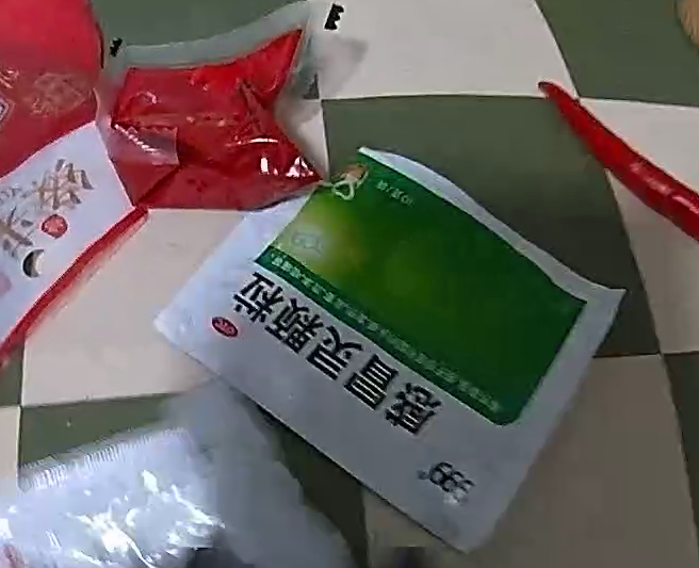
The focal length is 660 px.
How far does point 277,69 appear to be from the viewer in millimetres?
170

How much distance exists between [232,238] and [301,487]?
59 millimetres

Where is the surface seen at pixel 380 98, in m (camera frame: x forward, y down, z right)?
(0.169, -0.049, 0.009)

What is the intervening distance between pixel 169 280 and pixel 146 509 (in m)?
0.052

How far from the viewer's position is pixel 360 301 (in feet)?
0.473

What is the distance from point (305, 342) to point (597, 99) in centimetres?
11.1

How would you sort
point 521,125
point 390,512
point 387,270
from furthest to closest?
point 521,125 > point 387,270 > point 390,512

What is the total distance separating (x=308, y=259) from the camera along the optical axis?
0.148 m

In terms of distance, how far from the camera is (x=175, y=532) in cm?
12.0

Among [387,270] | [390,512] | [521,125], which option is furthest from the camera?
[521,125]

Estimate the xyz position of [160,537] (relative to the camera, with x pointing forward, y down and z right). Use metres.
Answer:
(0.119, 0.050, -0.037)

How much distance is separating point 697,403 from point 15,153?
0.183 meters

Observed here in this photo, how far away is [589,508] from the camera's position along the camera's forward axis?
12.5 cm

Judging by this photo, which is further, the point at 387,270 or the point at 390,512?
the point at 387,270

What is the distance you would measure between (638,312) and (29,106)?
0.556 feet

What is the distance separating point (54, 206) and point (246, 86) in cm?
5.8

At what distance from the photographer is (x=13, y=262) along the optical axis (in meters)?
0.146

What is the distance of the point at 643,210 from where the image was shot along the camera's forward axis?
0.161 metres

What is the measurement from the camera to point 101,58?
0.177 m

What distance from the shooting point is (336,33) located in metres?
0.179

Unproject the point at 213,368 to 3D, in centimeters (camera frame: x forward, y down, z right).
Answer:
(13.6, 1.8, -2.9)

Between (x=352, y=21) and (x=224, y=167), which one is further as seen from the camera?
(x=352, y=21)

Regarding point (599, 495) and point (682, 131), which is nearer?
point (599, 495)
